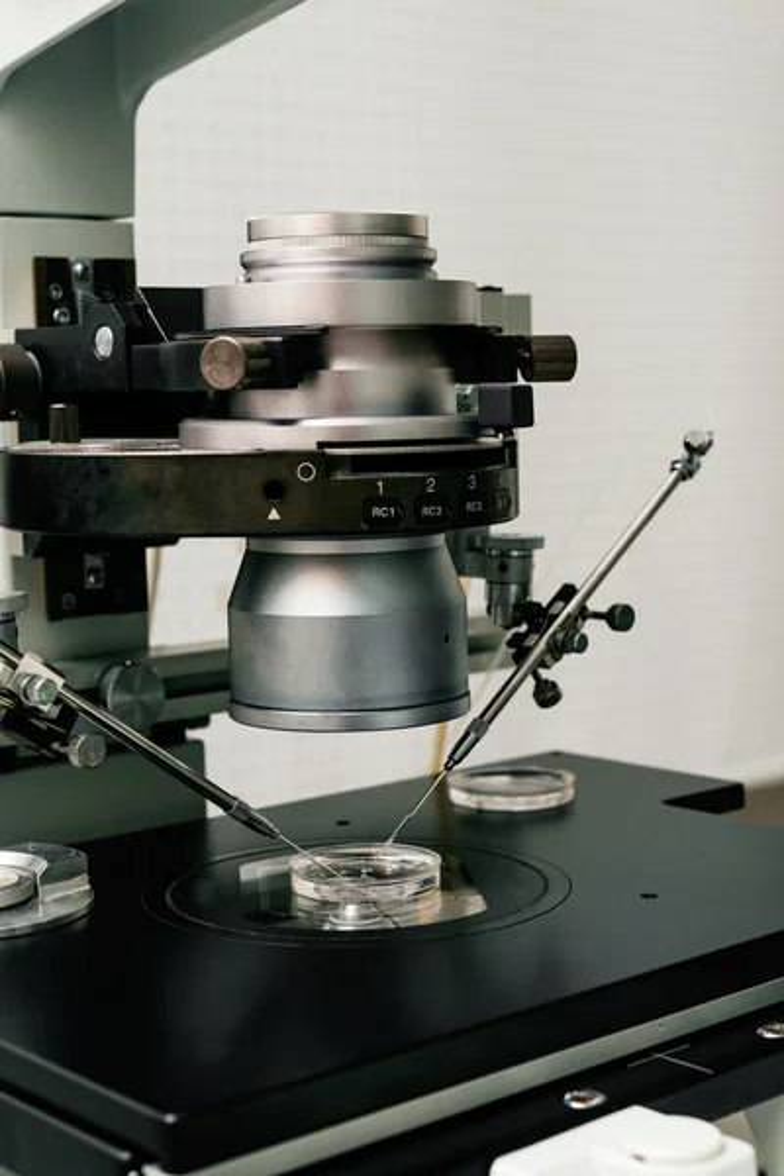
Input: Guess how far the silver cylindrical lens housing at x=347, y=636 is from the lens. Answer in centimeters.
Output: 70.2 centimeters
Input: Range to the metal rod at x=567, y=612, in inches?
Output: 31.3 inches
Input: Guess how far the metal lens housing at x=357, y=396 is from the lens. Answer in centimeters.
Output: 70.2 centimeters
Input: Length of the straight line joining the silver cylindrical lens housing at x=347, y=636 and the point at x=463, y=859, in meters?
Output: 0.114 meters
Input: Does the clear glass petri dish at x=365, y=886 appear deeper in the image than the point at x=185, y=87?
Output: no
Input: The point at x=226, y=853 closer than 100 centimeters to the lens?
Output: yes
